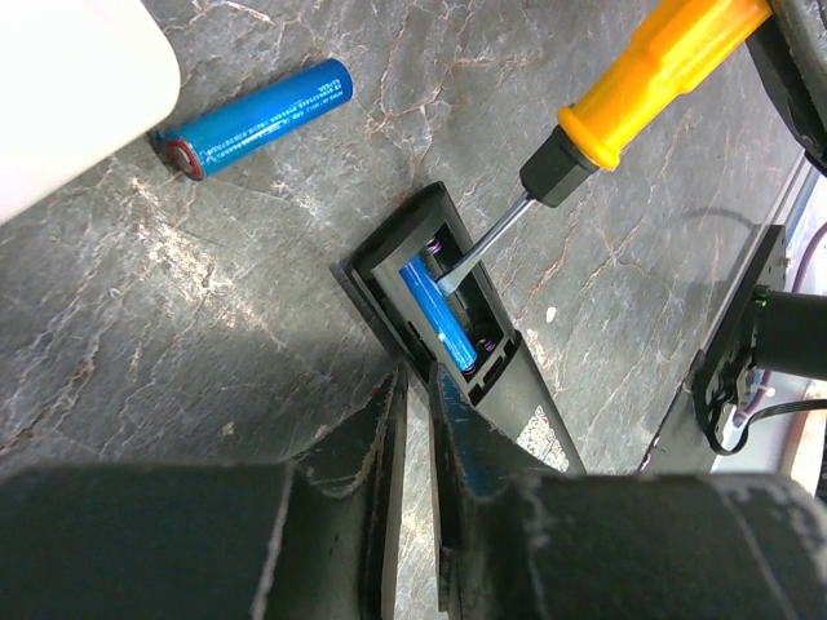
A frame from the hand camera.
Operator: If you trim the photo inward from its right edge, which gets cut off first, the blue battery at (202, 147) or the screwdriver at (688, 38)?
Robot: The screwdriver
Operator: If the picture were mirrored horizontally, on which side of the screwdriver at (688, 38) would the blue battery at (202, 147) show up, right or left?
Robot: Right
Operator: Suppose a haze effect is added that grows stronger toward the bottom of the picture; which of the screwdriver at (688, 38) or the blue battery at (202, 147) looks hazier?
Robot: The blue battery
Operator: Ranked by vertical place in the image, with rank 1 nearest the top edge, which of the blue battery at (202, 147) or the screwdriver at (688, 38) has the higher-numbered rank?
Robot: The blue battery
